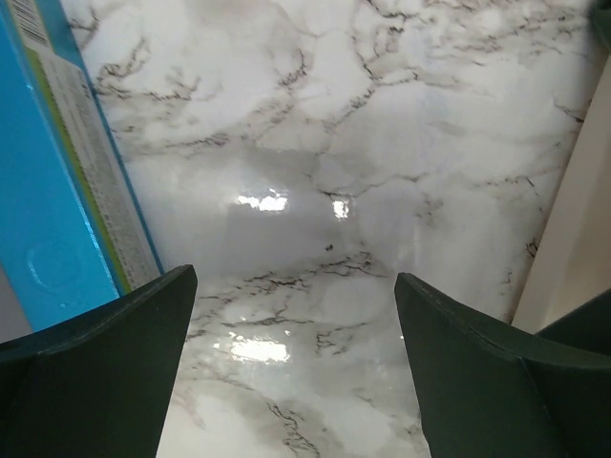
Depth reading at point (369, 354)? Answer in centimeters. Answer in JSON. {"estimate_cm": 20.0}
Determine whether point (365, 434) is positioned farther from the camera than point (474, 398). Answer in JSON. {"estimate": true}
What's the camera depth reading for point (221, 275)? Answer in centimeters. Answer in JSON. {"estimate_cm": 19.5}
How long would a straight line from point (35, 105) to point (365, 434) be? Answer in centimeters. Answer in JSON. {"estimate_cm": 22.0}
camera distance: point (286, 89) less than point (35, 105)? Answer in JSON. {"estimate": false}
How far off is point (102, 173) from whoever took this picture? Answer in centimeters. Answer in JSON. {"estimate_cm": 16.7}
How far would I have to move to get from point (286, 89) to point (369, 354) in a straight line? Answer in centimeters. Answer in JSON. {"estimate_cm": 14.4}
